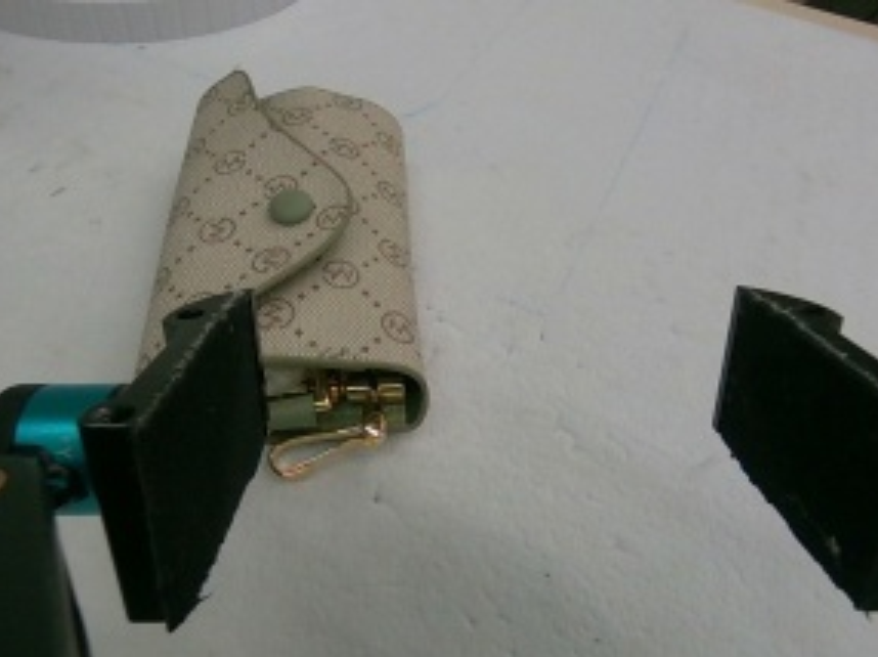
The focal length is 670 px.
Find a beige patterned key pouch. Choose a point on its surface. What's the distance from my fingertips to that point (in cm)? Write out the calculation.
Where the fingertips would meet: pixel (490, 406), depth ~ 11.2 cm
Beige patterned key pouch: pixel (287, 222), depth ~ 15.1 cm
Ahead = object depth - fingertip depth = 15.1 - 11.2 = 3.9 cm
Right of the fingertips ~ -4.3 cm
Down from the fingertips ~ -3.9 cm
Straight-line distance = sqrt(ahead**2 + right**2 + down**2) = sqrt(3.9**2 + (-4.3)**2 + (-3.9)**2) = 7.0 cm
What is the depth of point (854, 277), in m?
0.206
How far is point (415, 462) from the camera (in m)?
0.153
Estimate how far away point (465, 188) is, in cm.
21.7
